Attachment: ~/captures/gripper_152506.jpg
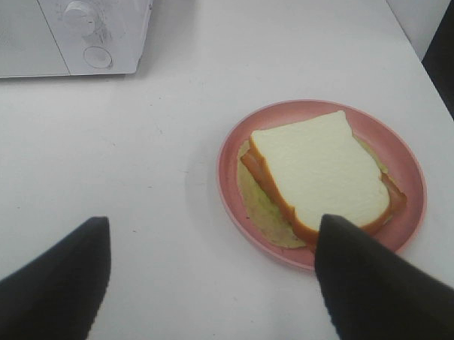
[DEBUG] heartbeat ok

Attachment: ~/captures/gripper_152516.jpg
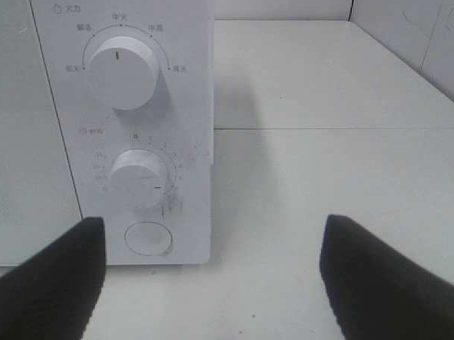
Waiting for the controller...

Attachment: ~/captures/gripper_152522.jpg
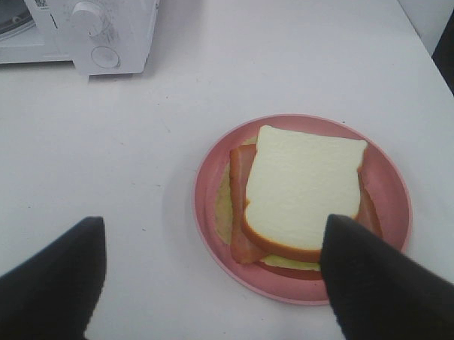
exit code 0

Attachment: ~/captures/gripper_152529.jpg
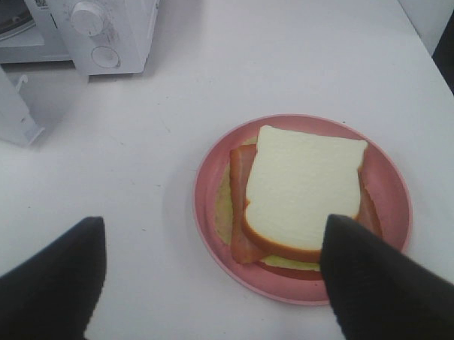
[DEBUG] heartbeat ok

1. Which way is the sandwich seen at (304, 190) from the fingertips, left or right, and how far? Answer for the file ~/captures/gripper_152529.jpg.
Right by 8.7 cm.
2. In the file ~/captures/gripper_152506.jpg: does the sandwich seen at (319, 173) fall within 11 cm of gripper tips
No.
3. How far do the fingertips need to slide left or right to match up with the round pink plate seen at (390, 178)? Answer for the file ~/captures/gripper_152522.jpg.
Right by 18.4 cm.
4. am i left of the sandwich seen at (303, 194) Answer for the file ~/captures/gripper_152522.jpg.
Yes.
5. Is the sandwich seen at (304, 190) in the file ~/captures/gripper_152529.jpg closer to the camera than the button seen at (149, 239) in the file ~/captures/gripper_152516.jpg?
No.
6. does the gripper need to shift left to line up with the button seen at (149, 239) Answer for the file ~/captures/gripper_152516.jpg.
Yes.
